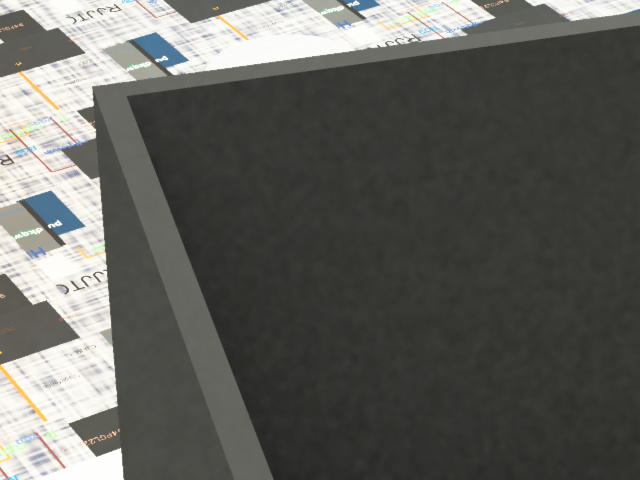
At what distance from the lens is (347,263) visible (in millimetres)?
614

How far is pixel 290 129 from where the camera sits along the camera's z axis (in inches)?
23.19

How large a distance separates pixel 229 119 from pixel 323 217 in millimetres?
39

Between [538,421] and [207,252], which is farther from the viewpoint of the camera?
[538,421]

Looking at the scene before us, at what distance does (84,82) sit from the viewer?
2434mm

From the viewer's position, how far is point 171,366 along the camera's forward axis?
511 millimetres

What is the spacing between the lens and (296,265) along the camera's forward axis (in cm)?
61.1

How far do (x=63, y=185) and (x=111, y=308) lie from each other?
5.474ft

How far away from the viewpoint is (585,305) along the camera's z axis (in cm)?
64.1

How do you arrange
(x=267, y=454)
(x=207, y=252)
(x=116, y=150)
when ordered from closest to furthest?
(x=116, y=150)
(x=207, y=252)
(x=267, y=454)

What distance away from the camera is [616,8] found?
255.0 cm

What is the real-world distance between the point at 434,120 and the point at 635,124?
2.15 inches

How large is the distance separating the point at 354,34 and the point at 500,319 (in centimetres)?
189.0

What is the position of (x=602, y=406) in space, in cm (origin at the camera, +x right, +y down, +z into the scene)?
(7.8, 4.6, 66.1)

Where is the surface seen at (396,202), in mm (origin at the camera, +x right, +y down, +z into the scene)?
(19, -10, 608)

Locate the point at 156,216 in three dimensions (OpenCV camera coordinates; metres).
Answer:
(-0.036, -0.005, 0.527)

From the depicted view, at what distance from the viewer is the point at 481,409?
25.61 inches

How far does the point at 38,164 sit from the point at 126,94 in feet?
5.71

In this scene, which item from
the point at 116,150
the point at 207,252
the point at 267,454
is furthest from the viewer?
the point at 267,454

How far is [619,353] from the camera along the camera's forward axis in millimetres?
652

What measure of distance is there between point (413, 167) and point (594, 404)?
0.325 ft

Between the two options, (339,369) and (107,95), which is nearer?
(107,95)
